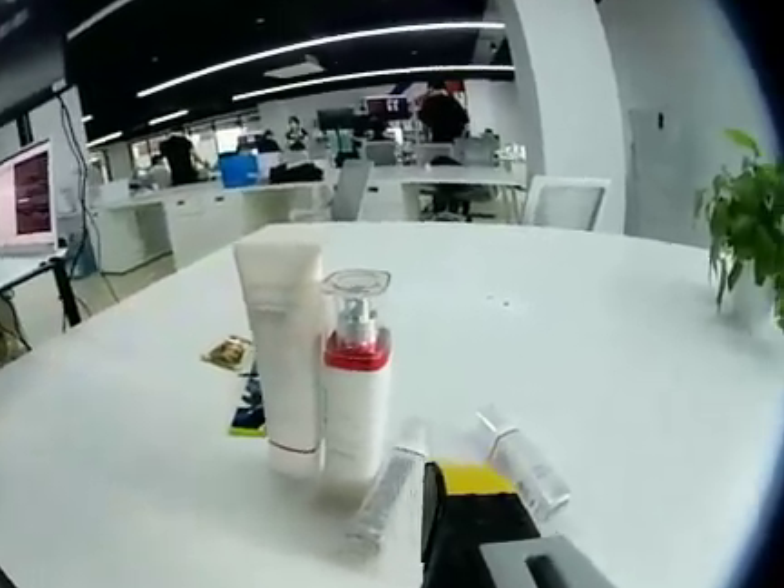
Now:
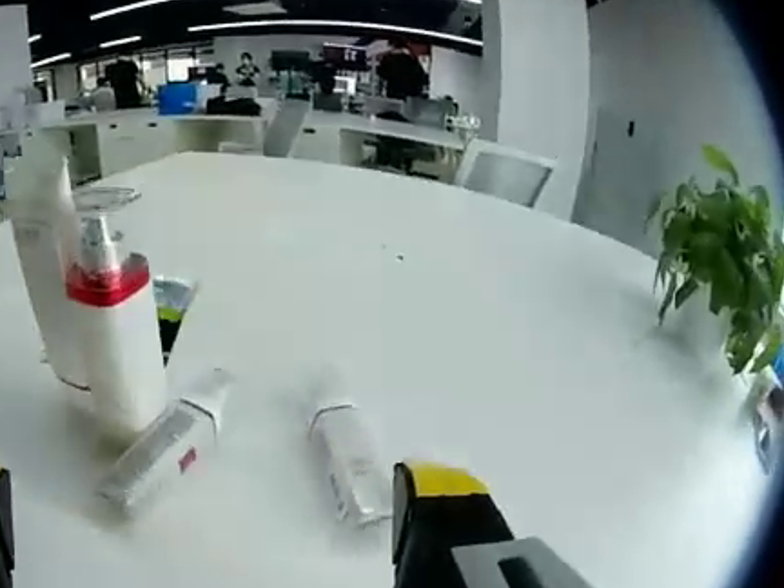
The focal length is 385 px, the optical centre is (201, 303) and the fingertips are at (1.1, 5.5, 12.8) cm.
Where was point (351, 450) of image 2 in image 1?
[531, 460]
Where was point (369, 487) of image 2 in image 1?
[549, 485]
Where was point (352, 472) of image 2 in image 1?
[536, 476]
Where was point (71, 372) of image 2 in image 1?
[295, 437]
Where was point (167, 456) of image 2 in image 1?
[401, 494]
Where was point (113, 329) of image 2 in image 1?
[372, 391]
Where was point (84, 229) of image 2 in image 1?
[349, 308]
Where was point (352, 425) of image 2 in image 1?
[526, 443]
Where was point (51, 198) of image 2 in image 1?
[301, 282]
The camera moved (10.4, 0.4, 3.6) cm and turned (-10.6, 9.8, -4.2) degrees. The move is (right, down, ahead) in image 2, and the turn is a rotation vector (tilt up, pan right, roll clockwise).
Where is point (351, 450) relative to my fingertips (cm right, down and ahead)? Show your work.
Match in image 1: (531, 460)
Lens distortion: too large to triangulate
Estimated depth ≈ 20.0 cm
Right of the camera ≈ 8.7 cm
Down from the camera ≈ 8.6 cm
Offset = (right, down, depth) − fingertips = (8.7, 8.6, 20.0) − (1.1, 5.5, 12.8) = (7.6, 3.1, 7.2) cm
Would closing now pinch that exact spot? no
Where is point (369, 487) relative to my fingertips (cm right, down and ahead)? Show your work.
Match in image 1: (549, 485)
Lens distortion: too large to triangulate
Estimated depth ≈ 17.7 cm
Right of the camera ≈ 9.1 cm
Down from the camera ≈ 10.0 cm
Offset = (right, down, depth) − fingertips = (9.1, 10.0, 17.7) − (1.1, 5.5, 12.8) = (8.0, 4.5, 4.9) cm
Would closing now pinch that exact spot? no
